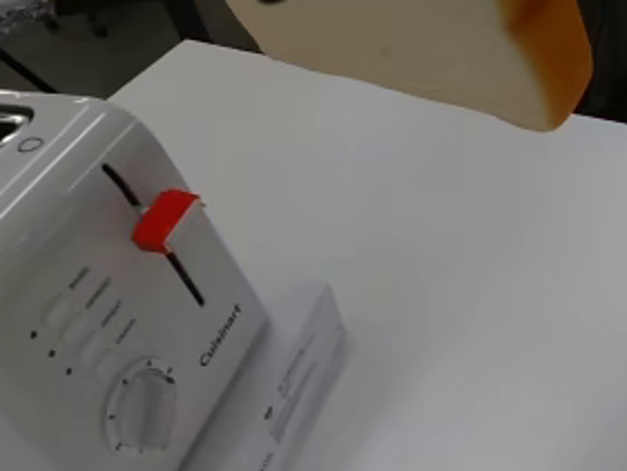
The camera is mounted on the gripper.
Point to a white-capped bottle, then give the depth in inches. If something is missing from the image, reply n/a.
n/a
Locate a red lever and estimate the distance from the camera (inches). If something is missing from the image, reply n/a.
column 166, row 217, 13.1 in
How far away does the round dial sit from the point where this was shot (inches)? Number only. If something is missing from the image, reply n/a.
13.9
